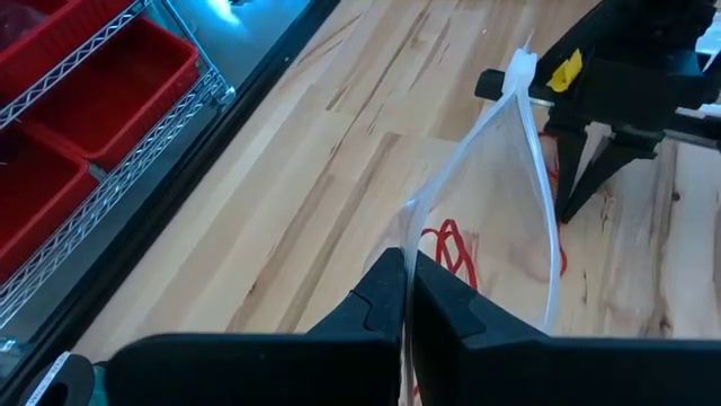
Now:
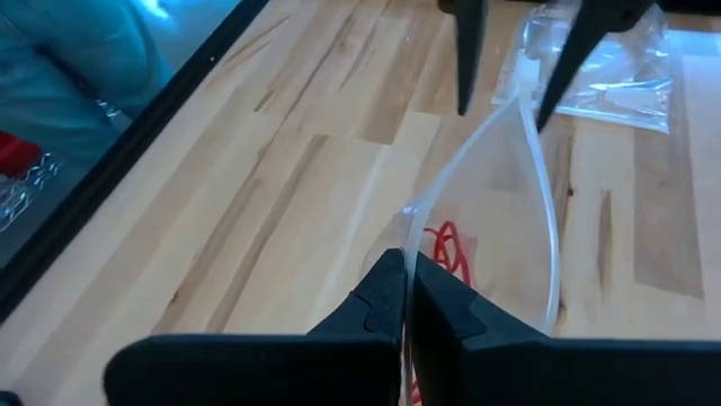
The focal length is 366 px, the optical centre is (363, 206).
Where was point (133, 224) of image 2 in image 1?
[215, 218]
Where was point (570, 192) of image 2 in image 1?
[676, 196]
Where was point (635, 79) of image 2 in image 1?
out of view
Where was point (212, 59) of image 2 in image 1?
[286, 59]
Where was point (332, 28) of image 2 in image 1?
[404, 25]
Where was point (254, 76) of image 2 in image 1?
[326, 75]
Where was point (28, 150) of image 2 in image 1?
[122, 148]
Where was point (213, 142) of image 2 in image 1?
[287, 140]
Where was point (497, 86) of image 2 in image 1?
hidden
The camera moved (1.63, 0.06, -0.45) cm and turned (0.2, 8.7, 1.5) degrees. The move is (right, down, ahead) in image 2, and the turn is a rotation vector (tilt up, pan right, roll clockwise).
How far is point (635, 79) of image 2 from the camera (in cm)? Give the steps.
Match in image 1: out of view, so can't triangulate
Depth ~ 38.0 cm
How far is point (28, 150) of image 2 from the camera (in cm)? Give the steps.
Match in image 1: (122, 148)
Lens distortion: small
Without the rotation = (122, 148) rotated by (-0.2, -8.7, -1.5) degrees = (31, 150)
Parallax in x = 31 - 28 = 3 px, too small to triangulate
Depth ~ 118.1 cm
